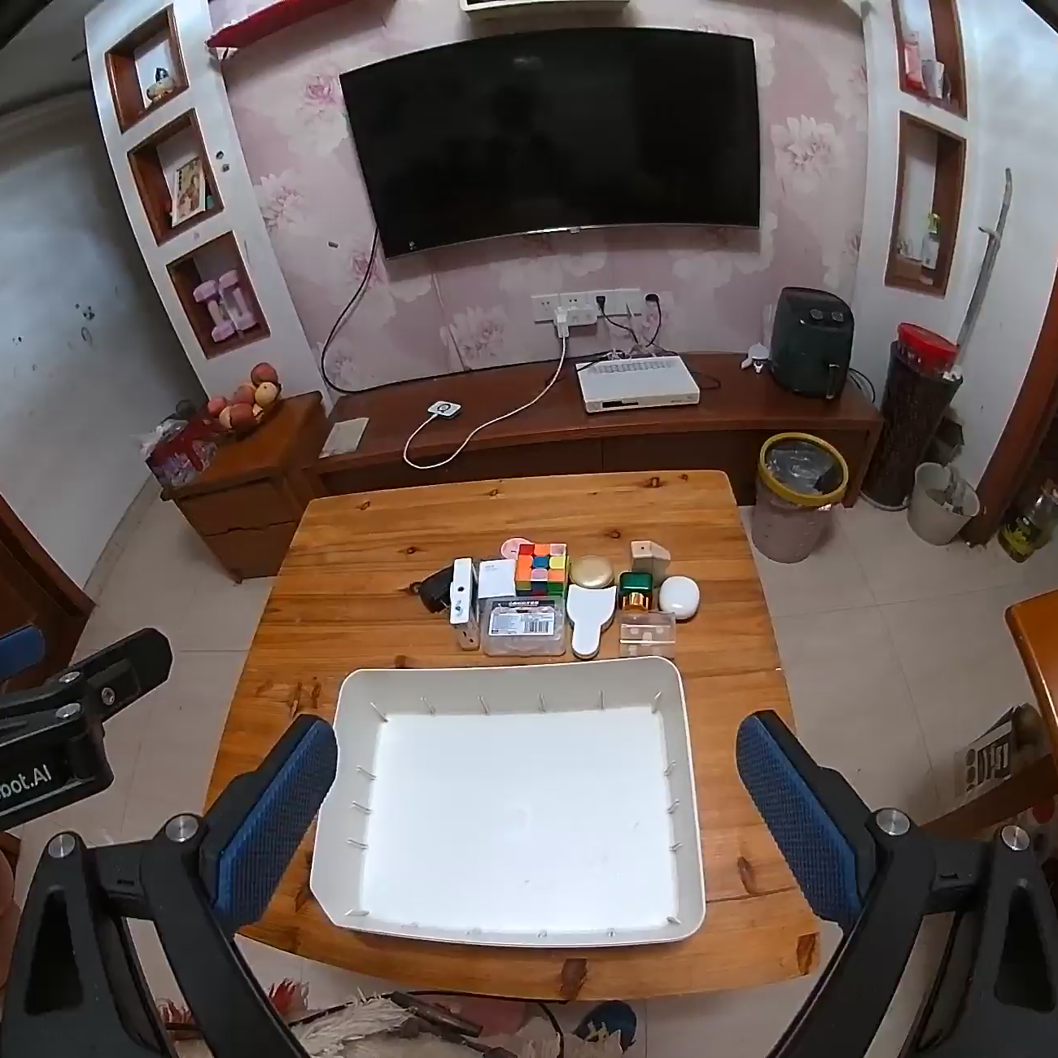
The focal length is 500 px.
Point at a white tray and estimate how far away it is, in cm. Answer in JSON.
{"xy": [519, 806], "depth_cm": 43.3}
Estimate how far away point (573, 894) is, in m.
0.373
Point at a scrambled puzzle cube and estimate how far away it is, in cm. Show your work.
Position in the image: (541, 563)
Edges: (515, 570), (567, 570)
Size in the image = 567 - 515 = 52 px
True size ~ 5.6 cm
Depth = focal length * true size / size in the image = 500 * 5.6 / 52 = 53.8 cm
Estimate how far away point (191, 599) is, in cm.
156.5
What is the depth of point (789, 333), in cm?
117.4
